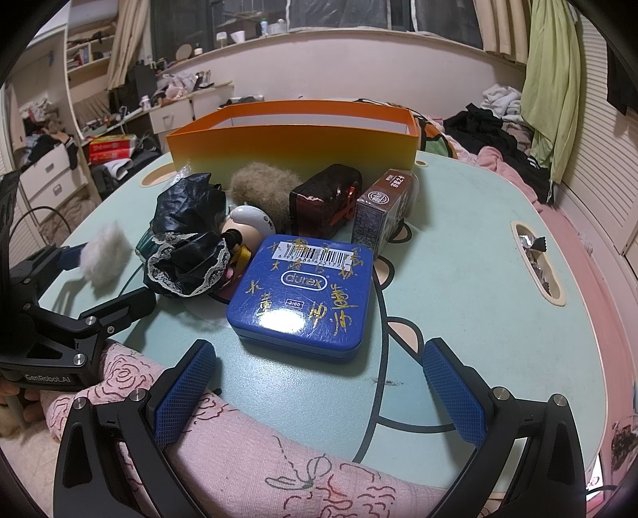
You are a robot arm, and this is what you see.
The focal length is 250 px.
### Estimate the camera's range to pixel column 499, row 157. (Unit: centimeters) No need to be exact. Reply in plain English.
Seen from the camera, pixel column 499, row 157 lies at a depth of 60 centimetres.

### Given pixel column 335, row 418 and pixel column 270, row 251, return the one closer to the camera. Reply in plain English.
Of pixel column 335, row 418 and pixel column 270, row 251, the shallower in depth is pixel column 335, row 418.

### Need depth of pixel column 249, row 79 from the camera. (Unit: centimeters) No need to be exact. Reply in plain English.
Pixel column 249, row 79 appears at a camera distance of 119 centimetres.

